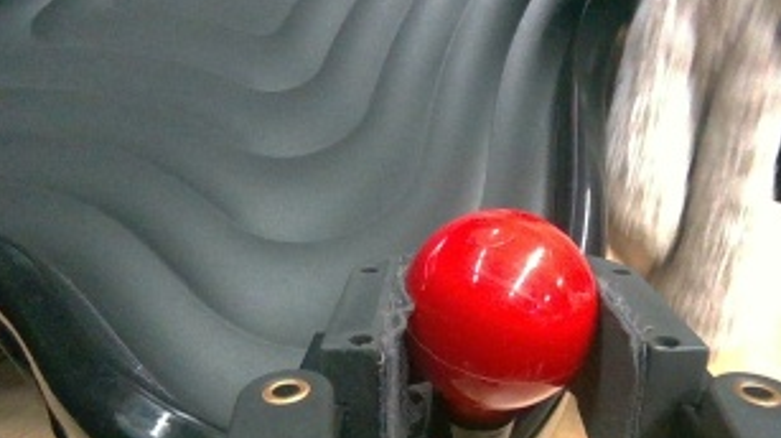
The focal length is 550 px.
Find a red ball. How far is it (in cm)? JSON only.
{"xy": [502, 291], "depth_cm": 8.3}
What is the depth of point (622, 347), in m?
0.082
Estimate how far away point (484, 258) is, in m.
0.086
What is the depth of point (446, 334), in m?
0.085
